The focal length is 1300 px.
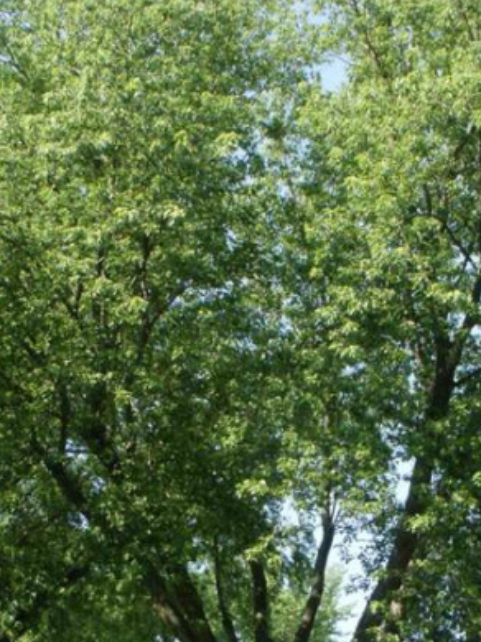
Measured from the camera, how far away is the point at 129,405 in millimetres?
20389

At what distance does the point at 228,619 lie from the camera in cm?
2317

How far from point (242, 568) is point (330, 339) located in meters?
5.98

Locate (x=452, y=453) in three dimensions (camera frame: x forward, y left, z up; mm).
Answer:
(17990, -2948, -1846)

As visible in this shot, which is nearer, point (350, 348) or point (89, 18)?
point (350, 348)

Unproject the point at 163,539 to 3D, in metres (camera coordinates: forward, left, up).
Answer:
(19.93, 1.18, -3.37)

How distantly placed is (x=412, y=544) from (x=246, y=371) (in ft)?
12.0

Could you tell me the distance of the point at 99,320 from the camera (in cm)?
2067

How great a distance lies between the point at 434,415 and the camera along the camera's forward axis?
62.4ft

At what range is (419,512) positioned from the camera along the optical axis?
18549 millimetres

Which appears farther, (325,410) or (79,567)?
(79,567)

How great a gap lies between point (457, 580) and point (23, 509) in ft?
29.1

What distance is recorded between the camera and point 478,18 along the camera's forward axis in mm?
20263

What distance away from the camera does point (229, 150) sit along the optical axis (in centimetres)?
2070

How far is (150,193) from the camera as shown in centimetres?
1955

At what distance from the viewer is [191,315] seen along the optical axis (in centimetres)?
2035

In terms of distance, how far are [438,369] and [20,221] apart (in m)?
6.84

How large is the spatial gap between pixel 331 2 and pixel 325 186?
3819 millimetres

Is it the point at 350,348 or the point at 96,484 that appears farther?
the point at 96,484

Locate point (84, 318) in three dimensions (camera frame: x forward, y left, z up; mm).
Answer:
(20453, 2439, 33)

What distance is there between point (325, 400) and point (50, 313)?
470cm
